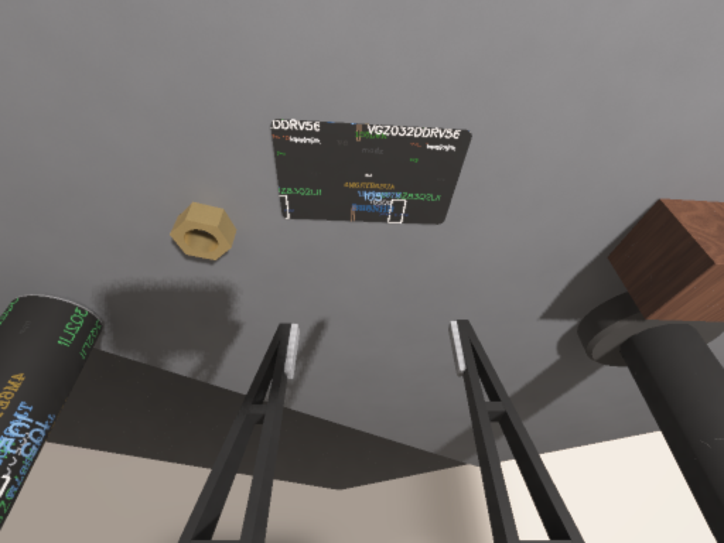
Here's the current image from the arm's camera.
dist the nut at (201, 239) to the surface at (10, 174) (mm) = 85
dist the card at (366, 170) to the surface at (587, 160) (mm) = 102
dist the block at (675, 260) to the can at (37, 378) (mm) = 345
